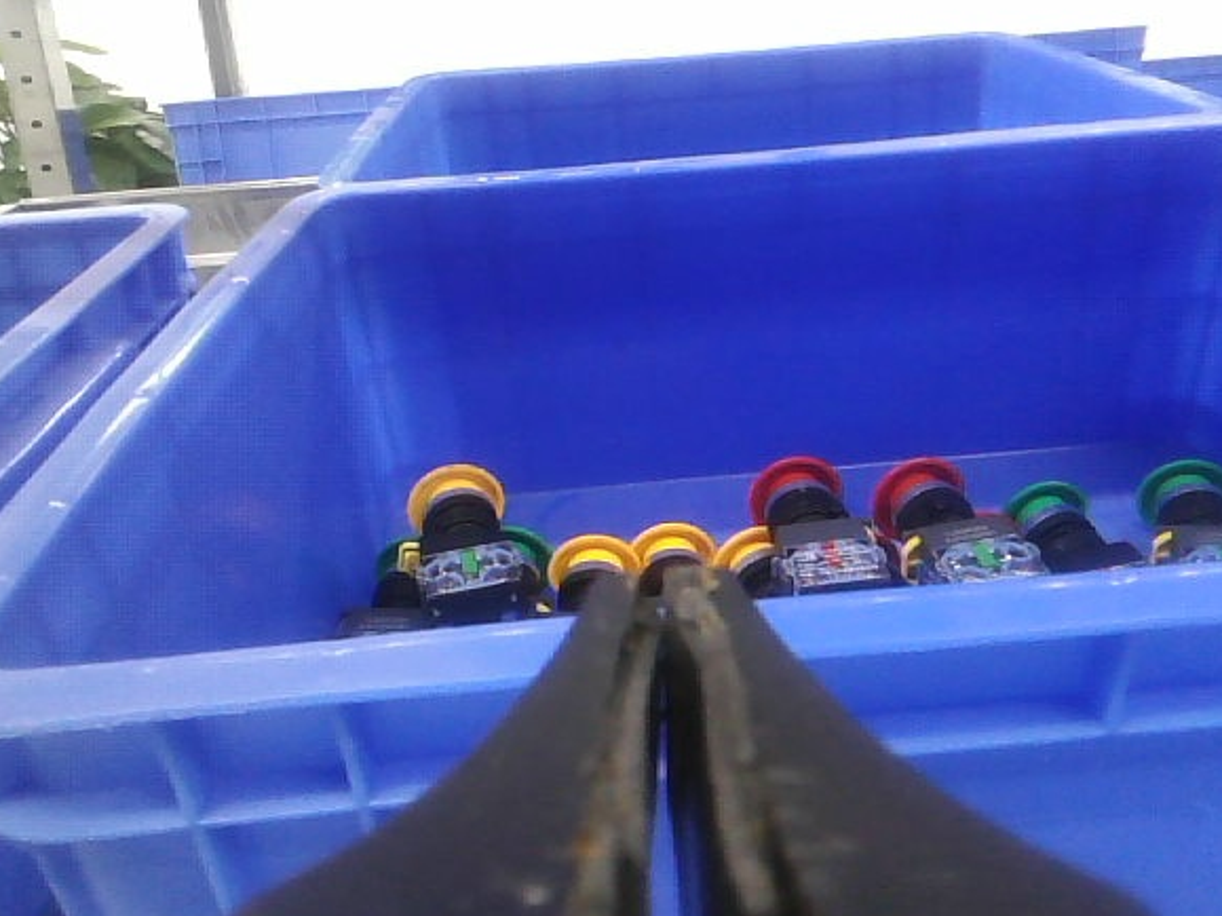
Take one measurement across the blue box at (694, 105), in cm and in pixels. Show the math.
True size ≈ 42.8 cm
Opposite edges: (360, 131), (1128, 73)
Apparent size = sqrt((1128 - 360)^2 + (131 - 73)^2) = 770 px
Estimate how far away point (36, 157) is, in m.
1.257
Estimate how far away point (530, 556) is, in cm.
42.3
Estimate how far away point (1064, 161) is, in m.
0.455
